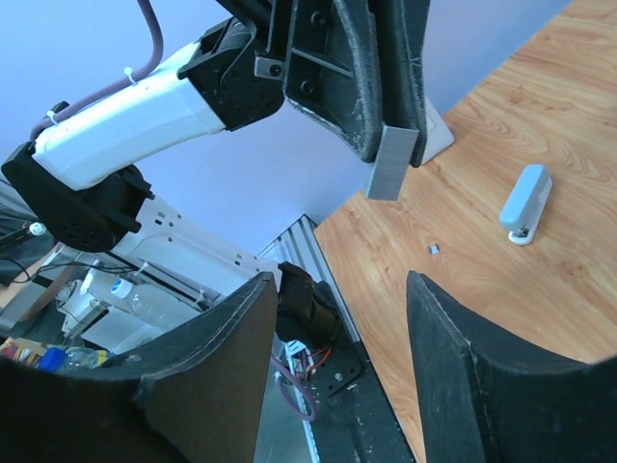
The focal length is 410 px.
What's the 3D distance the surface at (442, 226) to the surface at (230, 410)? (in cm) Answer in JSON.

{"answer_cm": 57.6}

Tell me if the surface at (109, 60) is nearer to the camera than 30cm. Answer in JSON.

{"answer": false}

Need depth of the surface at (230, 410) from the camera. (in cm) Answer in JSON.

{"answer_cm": 9.1}

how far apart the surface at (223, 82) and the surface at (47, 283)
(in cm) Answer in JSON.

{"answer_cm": 68.6}

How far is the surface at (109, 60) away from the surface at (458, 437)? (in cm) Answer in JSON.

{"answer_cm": 72.7}

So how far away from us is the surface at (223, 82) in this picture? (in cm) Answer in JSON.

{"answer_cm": 29.6}

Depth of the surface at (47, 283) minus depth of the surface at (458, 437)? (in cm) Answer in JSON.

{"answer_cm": 72.3}

